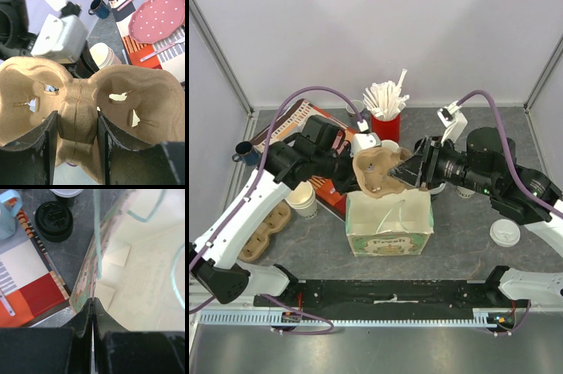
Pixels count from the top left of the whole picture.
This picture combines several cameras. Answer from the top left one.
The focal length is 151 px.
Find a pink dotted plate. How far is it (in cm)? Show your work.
Pixel: (157, 19)
Edges: (129, 21), (183, 21)
Size in the image = 183 - 129 = 54 px
Physical size ≈ 18.9 cm
Depth = focal length · physical size / size in the image = 151 · 18.9 / 54 = 52.8 cm
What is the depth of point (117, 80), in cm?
13.5
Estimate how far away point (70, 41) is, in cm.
14.2
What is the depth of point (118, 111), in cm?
16.4
